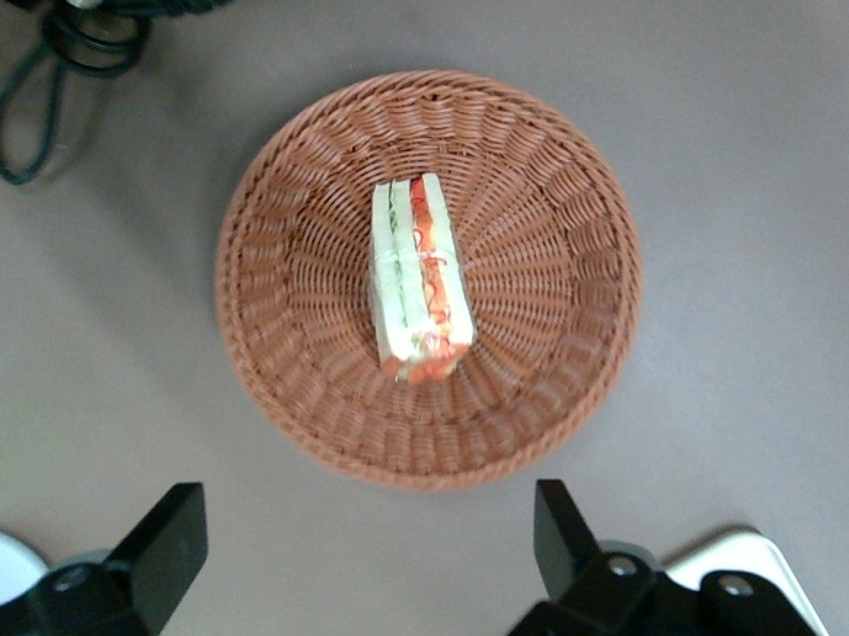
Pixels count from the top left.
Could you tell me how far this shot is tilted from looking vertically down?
about 13°
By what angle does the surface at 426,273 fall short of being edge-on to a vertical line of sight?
about 47°
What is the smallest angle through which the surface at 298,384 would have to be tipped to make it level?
about 58°
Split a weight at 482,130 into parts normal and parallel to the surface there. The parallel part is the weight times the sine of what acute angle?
about 60°
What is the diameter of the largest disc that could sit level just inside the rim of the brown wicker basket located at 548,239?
about 0.27 m
